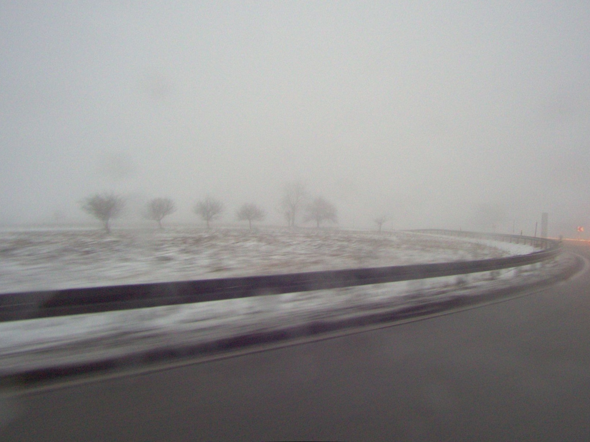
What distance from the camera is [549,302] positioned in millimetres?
7383

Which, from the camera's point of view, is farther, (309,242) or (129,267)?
(309,242)

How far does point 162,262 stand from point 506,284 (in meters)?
10.8

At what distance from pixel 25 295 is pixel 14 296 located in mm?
190

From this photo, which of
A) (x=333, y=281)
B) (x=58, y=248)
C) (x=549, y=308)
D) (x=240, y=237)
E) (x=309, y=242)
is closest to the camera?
(x=333, y=281)

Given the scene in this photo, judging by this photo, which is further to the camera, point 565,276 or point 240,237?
point 240,237

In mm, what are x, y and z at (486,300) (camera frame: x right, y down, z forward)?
(4065, 1618, 7564)

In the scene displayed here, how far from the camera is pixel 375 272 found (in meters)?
6.93

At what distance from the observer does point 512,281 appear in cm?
962

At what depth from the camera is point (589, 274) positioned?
39.1ft

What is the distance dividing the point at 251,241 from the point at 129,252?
994 cm

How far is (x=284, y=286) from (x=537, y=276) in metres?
9.30

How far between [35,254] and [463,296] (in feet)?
52.6

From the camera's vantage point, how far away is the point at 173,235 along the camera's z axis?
2988 cm

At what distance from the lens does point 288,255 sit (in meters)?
15.7

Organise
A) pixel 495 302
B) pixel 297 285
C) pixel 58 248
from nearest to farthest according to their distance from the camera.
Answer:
1. pixel 297 285
2. pixel 495 302
3. pixel 58 248

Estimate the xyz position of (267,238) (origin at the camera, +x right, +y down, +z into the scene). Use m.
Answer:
(-2.02, 1.28, 27.46)

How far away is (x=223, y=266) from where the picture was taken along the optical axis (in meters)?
11.7

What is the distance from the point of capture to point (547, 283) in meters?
9.85

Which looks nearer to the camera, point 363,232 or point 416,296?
point 363,232

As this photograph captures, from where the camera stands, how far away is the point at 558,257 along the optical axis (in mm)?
16633

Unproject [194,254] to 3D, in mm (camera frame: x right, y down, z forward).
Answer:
(-4552, 1465, 16586)

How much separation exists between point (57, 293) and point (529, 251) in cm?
1476
